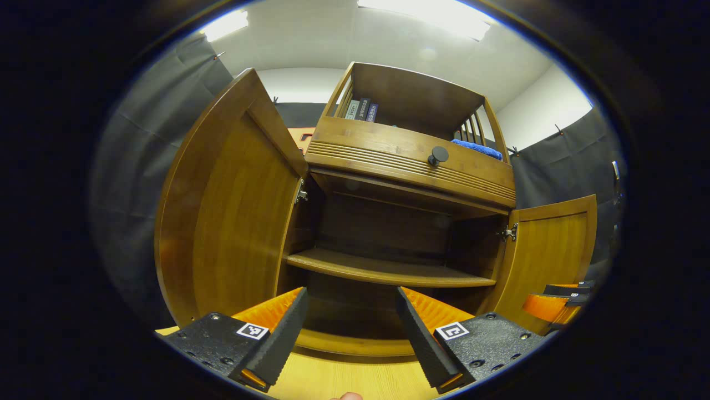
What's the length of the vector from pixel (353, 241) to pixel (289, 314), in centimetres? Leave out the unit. 23.5
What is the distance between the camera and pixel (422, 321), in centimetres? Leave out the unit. 6.9
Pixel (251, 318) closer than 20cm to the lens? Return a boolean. true
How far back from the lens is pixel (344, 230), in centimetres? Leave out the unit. 31.5
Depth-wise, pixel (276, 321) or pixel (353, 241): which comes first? pixel (276, 321)
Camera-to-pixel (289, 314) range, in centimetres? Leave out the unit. 8.3
